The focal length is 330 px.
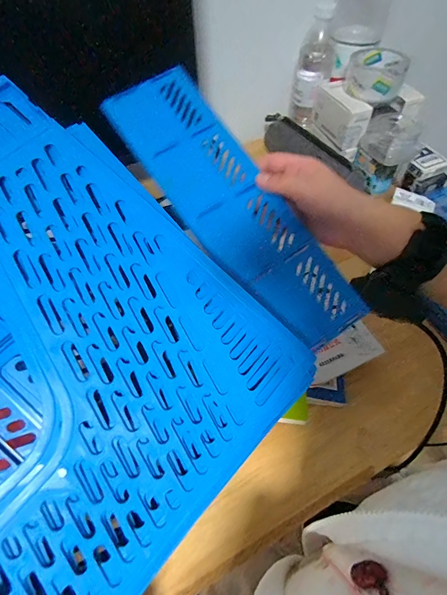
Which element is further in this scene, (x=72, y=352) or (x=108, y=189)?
(x=108, y=189)

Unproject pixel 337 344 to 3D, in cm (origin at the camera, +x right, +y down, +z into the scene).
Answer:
(13.7, 5.6, 39.9)

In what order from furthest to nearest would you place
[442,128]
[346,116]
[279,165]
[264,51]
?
[442,128]
[264,51]
[346,116]
[279,165]

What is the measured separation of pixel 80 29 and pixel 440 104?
1344 millimetres

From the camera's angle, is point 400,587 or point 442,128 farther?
point 442,128

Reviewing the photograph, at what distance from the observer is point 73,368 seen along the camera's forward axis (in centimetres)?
20.7

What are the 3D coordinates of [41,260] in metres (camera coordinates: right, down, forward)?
(-0.118, -0.024, 0.214)

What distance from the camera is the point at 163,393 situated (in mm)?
218

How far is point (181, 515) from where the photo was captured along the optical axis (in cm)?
20.8

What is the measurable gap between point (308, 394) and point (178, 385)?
7.93 inches

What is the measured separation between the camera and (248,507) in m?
0.340

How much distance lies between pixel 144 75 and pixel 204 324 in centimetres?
40.8

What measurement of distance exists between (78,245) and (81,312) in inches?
1.78

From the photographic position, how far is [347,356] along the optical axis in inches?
15.35

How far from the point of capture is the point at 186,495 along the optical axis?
21.0 cm

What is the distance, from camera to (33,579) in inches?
7.27

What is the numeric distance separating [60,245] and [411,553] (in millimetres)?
274

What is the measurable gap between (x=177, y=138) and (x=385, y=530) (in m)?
0.359

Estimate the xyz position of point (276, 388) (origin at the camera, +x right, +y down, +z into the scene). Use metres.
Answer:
(0.038, 0.065, 0.234)

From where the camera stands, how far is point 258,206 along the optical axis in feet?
1.055

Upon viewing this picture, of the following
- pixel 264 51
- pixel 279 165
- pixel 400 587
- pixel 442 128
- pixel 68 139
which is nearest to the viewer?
pixel 400 587

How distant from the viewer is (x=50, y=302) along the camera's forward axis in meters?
0.211

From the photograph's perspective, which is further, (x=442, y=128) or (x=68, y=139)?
(x=442, y=128)
